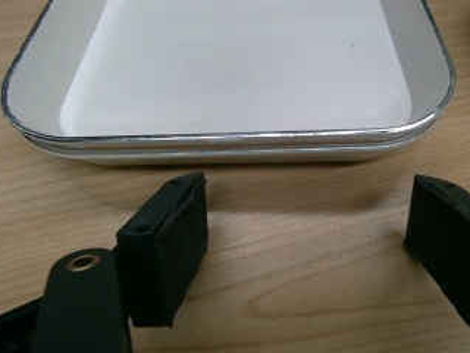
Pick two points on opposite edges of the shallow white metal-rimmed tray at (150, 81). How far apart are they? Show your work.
Actual size: about 15.0 cm
Edge pixels: (5, 81), (453, 81)
Apparent size = 453 - 5 = 448 px
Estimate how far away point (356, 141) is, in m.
0.095
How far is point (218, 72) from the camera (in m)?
0.138
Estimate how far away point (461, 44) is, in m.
0.156
